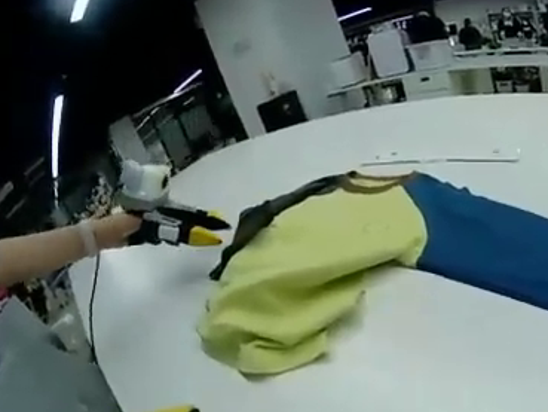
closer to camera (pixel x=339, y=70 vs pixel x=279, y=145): Pixel x=279, y=145
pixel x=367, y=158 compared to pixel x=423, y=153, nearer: Pixel x=423, y=153
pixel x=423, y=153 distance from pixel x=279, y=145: 708 mm
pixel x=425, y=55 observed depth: 1988 mm
